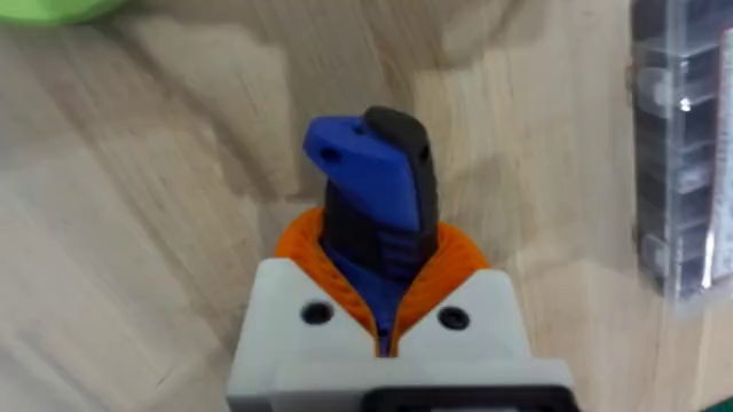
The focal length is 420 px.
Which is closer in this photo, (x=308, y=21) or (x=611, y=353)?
(x=308, y=21)

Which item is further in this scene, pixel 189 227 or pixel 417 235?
pixel 189 227

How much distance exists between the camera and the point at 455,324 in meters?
0.125

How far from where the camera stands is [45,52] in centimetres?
17.3

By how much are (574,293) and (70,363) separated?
12.17 inches

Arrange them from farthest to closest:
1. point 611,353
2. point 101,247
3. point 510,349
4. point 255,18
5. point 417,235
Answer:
1. point 611,353
2. point 101,247
3. point 255,18
4. point 417,235
5. point 510,349

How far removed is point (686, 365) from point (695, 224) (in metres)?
0.162

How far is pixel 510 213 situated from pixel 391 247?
0.105 metres

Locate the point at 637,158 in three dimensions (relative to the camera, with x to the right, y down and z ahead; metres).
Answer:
(0.144, -0.022, 0.227)

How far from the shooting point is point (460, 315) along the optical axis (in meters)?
0.126

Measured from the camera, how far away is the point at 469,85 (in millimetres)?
200

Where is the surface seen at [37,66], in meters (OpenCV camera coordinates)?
(-0.140, -0.056, 0.175)

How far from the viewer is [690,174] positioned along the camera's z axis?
0.206 meters

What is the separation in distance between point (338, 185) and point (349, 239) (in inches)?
0.86

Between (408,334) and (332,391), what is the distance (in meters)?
0.029

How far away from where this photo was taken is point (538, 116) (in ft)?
0.693

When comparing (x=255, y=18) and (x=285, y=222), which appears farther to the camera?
(x=285, y=222)

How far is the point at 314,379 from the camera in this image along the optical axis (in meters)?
0.102

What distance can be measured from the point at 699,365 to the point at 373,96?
32.5 cm

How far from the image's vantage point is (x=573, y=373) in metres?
0.305

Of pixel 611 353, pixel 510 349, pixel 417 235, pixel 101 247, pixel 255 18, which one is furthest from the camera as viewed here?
pixel 611 353

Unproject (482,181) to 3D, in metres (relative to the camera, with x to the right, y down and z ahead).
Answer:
(0.059, -0.010, 0.224)

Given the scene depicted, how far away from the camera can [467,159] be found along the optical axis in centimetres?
21.7
